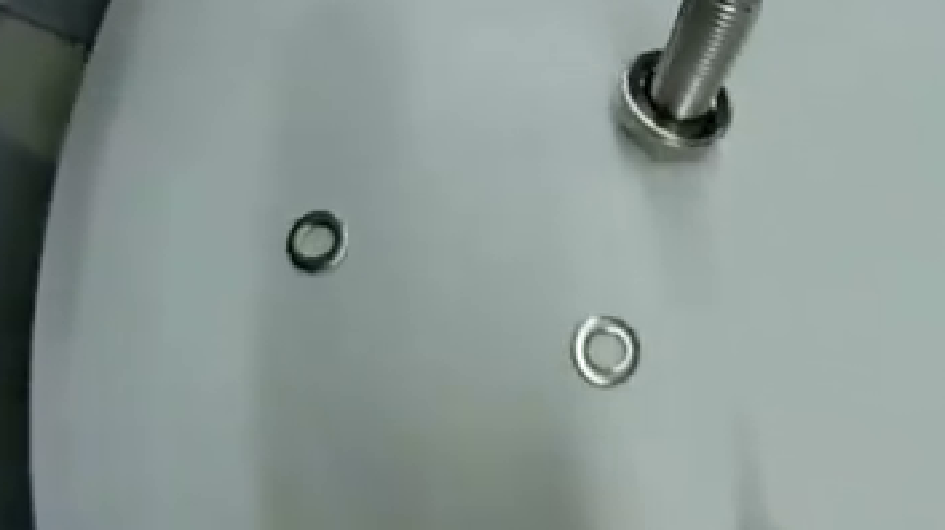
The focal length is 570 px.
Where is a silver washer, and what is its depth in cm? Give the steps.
Position in the image: (603, 325)
Endpoints: (605, 317), (605, 386)
Size in the image = 386 - 317 = 69 px
Physical size ~ 1.9 cm
Distance = focal length * physical size / size in the image = 570 * 1.9 / 69 = 15.7 cm
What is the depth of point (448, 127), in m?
0.169
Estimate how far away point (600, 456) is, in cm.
14.7
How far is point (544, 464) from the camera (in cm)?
14.7
